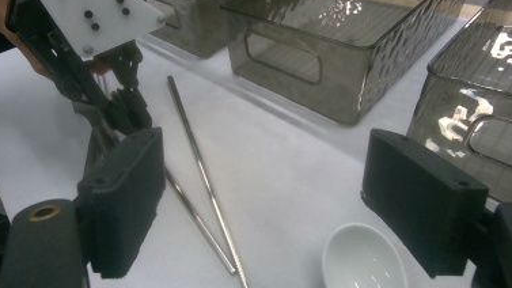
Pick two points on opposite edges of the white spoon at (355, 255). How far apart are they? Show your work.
Actual size ≈ 4.1 cm
Endpoints: (322, 255), (398, 255)
Apparent size = 398 − 322 = 76 px
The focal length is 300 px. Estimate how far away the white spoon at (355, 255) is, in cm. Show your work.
Distance from the camera = focal length × actual size ÷ apparent size = 300 × 4.1 ÷ 76 = 16.2 cm
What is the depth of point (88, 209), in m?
0.06
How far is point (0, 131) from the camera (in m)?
0.31
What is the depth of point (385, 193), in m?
0.09
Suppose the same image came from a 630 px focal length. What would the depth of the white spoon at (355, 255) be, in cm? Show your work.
Distance from the camera = focal length × actual size ÷ apparent size = 630 × 4.1 ÷ 76 = 34.0 cm
